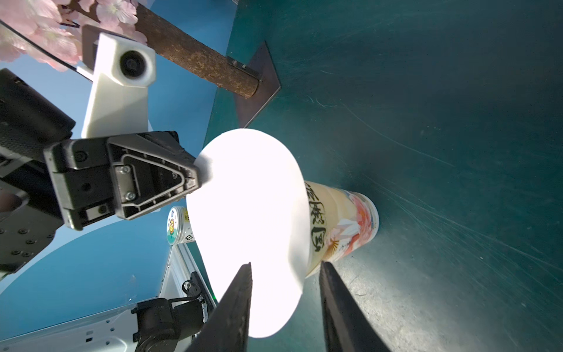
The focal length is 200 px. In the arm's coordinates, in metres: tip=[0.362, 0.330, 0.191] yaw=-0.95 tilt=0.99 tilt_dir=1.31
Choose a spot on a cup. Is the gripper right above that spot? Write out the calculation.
Cup: pixel (343, 211)
Where the gripper would land: (297, 275)
Gap right in the image ≈ -0.005 m (measured parallel to the ground, though from here the point appears right of the landing spot)
Gap up in the image ≈ 0.032 m
Image right, in the arm's axes = (cos(yaw), sin(yaw)) = (cos(-0.95), sin(-0.95)) = (0.582, -0.813)
Image up, in the arm's axes = (-sin(yaw), cos(yaw)) = (0.813, 0.582)
Move = gap right × image right + gap up × image up = -0.005 × (0.582, -0.813) + 0.032 × (0.813, 0.582) = (0.023, 0.023) m
Goal = tip + move = (0.362, 0.330) + (0.023, 0.023) = (0.385, 0.353) m
Distance to move = √(0.023² + 0.023²) = 0.033 m
Lined up (within 0.02 m)? 0.033 ≥ 0.02, so no
